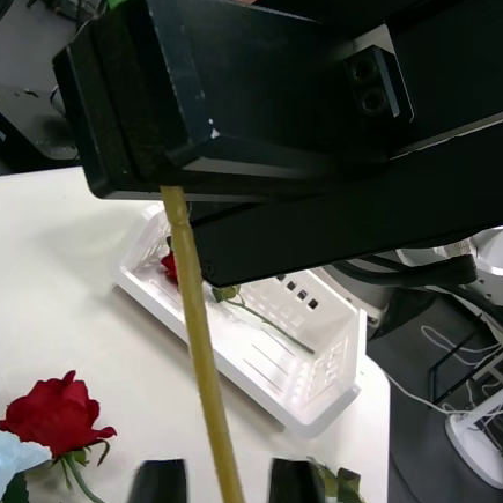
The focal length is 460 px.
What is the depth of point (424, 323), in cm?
384.6
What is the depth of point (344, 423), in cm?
70.9
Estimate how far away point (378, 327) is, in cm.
212.3
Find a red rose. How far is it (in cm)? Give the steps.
Location: (65, 415)
Edges: (32, 389), (70, 450)
Apparent span = sqrt((70 - 32)**2 + (450 - 389)**2) = 72 px
True span ~ 5.8 cm
Depth = focal length * true span / apparent span = 460 * 5.8 / 72 = 37.1 cm
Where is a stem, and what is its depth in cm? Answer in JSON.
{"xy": [71, 461], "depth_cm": 38.6}
